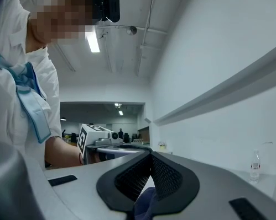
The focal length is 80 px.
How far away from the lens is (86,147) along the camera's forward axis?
0.548 feet

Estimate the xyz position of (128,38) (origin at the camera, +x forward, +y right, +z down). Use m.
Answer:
(1.665, -0.264, -1.702)

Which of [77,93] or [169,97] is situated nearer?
[169,97]

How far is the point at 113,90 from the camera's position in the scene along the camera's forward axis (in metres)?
2.702

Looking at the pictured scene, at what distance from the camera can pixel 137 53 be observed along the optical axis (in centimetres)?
211.6

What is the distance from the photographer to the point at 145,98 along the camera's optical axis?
2692 millimetres

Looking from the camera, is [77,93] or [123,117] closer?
[77,93]

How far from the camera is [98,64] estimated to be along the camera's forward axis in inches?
101.91

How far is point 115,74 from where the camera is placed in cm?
285.4

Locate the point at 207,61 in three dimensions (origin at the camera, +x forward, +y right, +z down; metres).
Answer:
(0.533, 0.609, -0.444)

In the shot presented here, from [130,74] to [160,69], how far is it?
56.49 inches

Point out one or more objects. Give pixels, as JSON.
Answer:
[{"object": "cloth", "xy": [145, 209]}]

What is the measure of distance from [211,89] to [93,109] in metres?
5.386

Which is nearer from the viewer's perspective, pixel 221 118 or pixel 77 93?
pixel 221 118

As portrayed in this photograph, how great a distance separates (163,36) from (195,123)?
6.071ft

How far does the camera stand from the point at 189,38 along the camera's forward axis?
71.1 cm

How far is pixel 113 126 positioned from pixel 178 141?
4135 mm

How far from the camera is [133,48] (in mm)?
1954
